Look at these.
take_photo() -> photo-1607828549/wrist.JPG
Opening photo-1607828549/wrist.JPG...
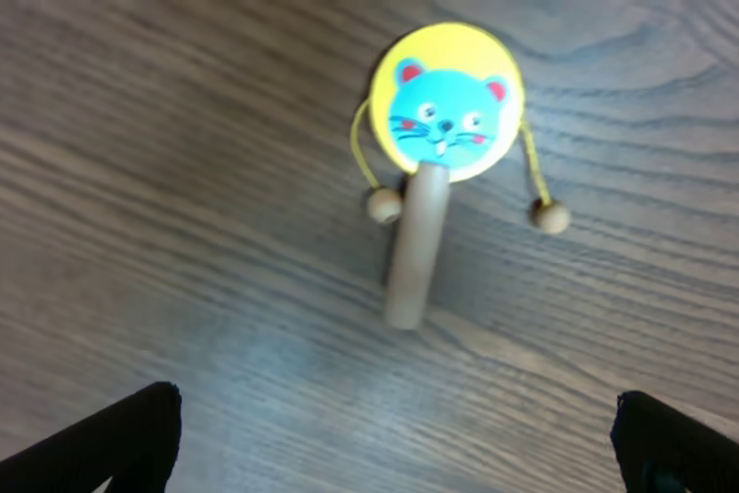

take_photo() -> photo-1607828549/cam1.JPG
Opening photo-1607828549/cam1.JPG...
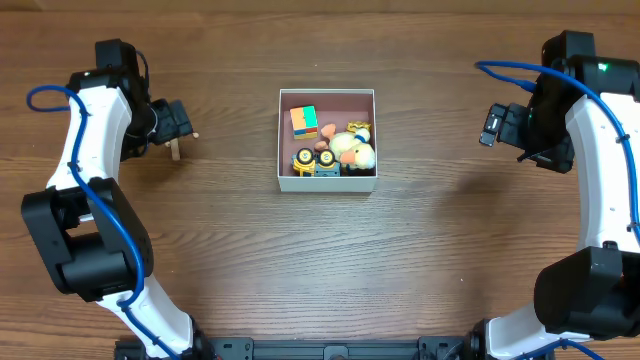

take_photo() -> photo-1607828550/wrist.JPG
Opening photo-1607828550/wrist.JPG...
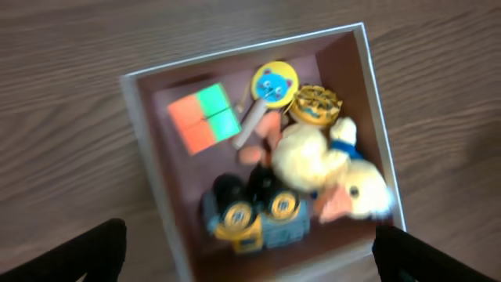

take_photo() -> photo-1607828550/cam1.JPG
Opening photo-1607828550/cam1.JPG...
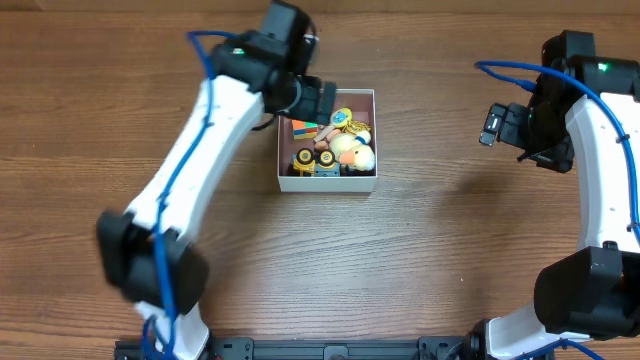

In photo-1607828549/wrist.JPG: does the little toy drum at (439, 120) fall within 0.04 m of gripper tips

no

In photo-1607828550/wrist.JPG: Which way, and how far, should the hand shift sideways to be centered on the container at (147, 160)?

0.075 m left

